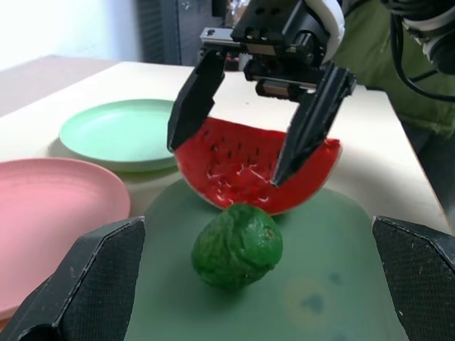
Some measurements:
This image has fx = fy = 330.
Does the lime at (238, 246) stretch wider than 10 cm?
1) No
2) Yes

1

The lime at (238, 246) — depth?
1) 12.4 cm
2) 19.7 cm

2

